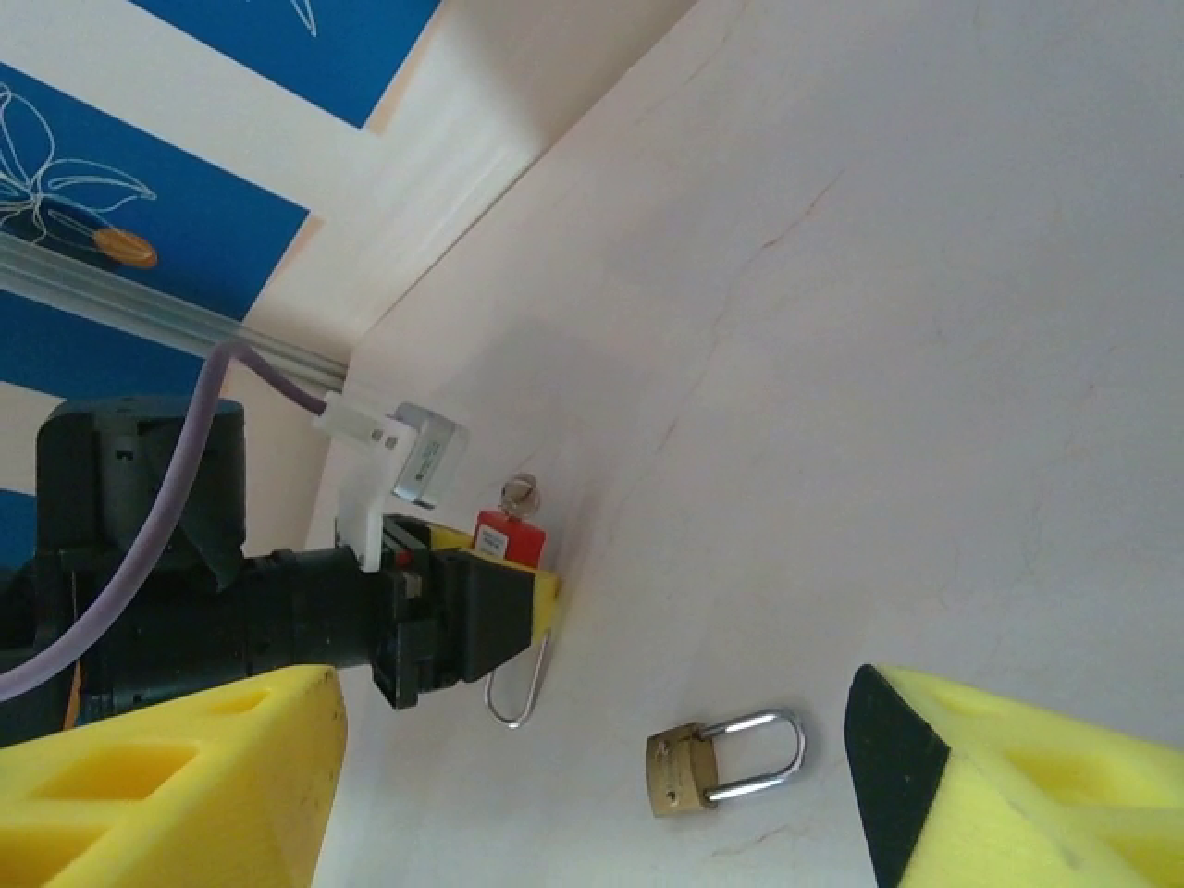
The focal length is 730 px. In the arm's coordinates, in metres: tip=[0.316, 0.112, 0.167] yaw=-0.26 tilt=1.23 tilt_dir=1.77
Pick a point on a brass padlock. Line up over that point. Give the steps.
Brass padlock: at (722, 761)
Going straight down, the gripper lands at: (1100, 787)
Error right in the image ≈ -0.123 m
Error up in the image ≈ 0.018 m
Image right, in the arm's axes = (cos(yaw), sin(yaw)) = (cos(-0.26), sin(-0.26)) = (0.966, -0.257)
Image up, in the arm's axes = (-sin(yaw), cos(yaw)) = (0.257, 0.966)
Move = error right × image right + error up × image up = -0.123 × (0.966, -0.257) + 0.018 × (0.257, 0.966) = (-0.114, 0.049) m
Goal = tip + move = (0.316, 0.112) + (-0.114, 0.049) = (0.202, 0.161) m
Length of the move = √((-0.114)² + 0.049²) = 0.124 m
Lined up already (within 0.02 m)? 0.124 ≥ 0.02, so no
